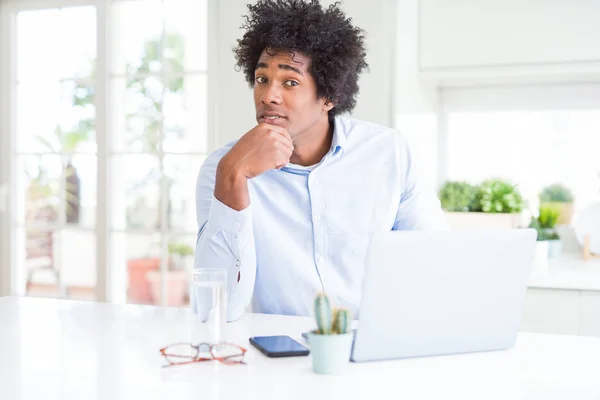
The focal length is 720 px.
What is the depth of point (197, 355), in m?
1.330
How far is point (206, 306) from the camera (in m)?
1.317
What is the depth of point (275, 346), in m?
1.355
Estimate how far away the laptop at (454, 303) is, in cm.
131.1
